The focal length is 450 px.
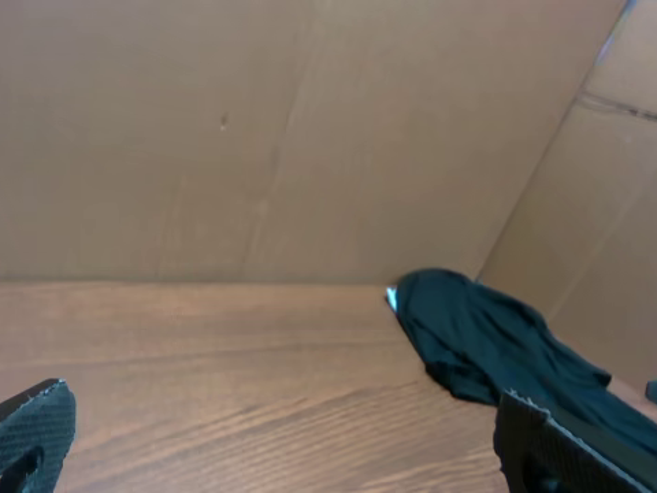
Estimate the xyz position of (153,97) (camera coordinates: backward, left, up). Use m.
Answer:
(-0.524, 0.213, 0.181)

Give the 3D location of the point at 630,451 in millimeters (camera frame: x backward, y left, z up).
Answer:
(-70, -45, -31)

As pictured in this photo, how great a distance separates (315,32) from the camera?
1.958 ft

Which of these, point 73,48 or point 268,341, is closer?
point 73,48

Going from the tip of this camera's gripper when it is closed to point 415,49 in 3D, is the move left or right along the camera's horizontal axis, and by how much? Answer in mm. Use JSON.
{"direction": "right", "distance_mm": 143}

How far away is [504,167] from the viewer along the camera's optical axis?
98.7 cm

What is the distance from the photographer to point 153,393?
45.6 centimetres

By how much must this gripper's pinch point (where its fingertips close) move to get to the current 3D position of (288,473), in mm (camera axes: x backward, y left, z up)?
(-338, 30, -189)

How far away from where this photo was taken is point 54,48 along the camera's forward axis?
44.3 cm

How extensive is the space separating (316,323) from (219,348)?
186mm

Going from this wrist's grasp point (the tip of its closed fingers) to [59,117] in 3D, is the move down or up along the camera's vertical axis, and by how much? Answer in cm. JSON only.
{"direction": "up", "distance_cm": 18.1}

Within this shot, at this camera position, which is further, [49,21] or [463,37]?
[463,37]

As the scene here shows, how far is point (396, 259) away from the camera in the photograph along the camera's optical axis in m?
0.946

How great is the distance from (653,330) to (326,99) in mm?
743

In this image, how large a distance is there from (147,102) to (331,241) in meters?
0.407

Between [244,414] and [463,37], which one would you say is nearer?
[244,414]

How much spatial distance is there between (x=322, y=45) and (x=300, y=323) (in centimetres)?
40.4

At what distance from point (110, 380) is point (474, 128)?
754 mm

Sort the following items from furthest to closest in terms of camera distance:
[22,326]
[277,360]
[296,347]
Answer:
[296,347], [277,360], [22,326]

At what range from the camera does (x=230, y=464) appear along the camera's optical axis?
416 mm

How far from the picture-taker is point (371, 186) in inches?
31.58

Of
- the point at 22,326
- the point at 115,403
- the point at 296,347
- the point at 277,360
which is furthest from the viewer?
the point at 296,347

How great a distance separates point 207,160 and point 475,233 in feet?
2.229

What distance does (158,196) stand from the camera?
58.8cm

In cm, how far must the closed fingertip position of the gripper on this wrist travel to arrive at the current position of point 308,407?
46.0

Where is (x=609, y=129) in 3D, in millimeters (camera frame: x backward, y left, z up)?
(-931, -555, 232)

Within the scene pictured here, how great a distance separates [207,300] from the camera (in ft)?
2.127
